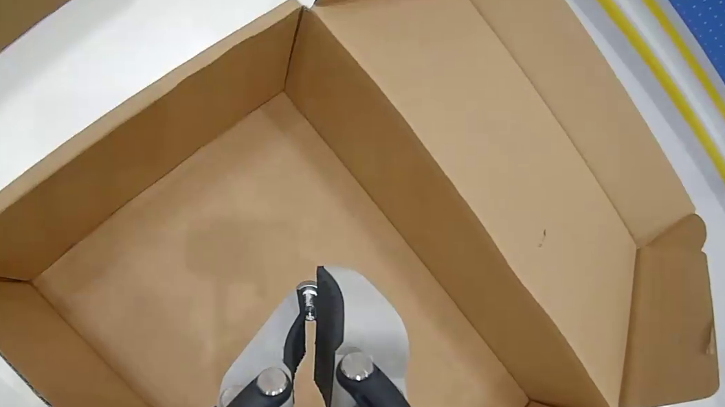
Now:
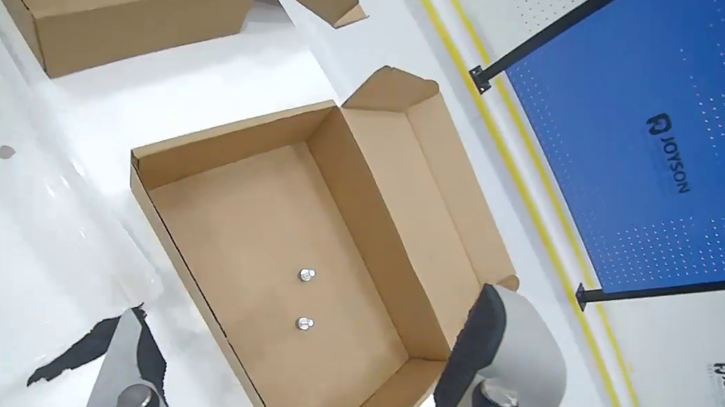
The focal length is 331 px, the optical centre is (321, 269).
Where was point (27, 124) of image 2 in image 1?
out of view
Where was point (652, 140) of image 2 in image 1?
out of view
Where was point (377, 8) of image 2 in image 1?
out of view
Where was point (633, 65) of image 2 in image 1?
out of view
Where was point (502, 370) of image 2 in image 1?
moved
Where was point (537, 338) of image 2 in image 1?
moved
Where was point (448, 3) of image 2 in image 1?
out of view
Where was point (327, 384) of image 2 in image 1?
out of view
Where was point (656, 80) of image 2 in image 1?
out of view
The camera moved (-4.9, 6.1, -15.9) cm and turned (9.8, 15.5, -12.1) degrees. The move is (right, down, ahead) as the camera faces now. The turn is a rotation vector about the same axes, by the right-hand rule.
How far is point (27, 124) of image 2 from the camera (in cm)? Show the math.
Match in image 1: out of view, so can't triangulate
Depth: about 26.4 cm
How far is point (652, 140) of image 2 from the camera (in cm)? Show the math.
Match in image 1: out of view, so can't triangulate
Depth: about 134.8 cm
